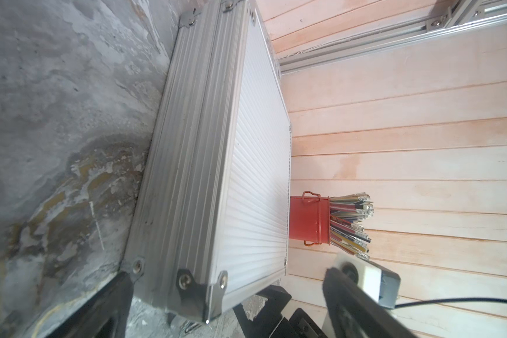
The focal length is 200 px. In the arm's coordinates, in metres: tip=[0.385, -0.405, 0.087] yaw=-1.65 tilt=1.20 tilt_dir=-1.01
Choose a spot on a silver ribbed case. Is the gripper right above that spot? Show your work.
Silver ribbed case: at (207, 247)
Where the gripper would land: (217, 276)
Offset right in the image ≈ -0.004 m
Offset up in the image ≈ 0.014 m
Image right, in the arm's axes = (cos(yaw), sin(yaw)) = (cos(-1.65), sin(-1.65)) = (-0.079, -0.997)
Image up, in the arm's axes = (-sin(yaw), cos(yaw)) = (0.997, -0.079)
Move = offset right · image right + offset up · image up = -0.004 · (-0.079, -0.997) + 0.014 · (0.997, -0.079) = (0.014, 0.003) m
Target = tip + move = (0.385, -0.405) + (0.014, 0.003) = (0.399, -0.402) m
Length of the move = √(0.014² + 0.003²) = 0.014 m
Lined up (within 0.02 m)? 0.014 < 0.02, so yes
